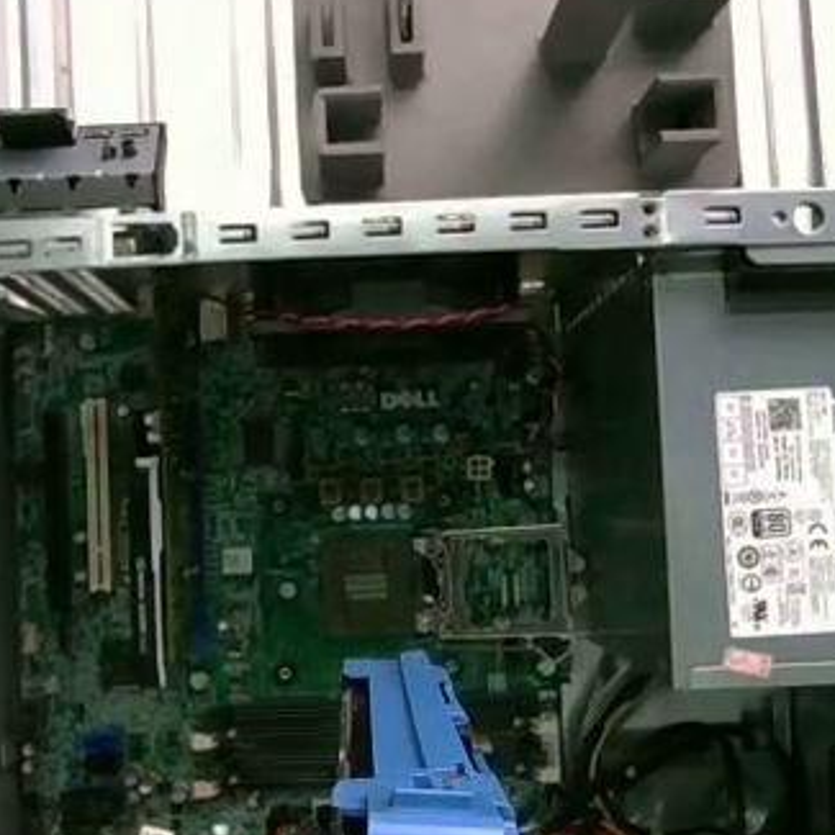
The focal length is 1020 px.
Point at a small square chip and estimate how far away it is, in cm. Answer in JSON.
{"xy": [368, 571], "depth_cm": 45.5}
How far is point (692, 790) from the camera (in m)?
0.461
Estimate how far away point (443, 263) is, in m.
0.313
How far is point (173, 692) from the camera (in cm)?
45.3
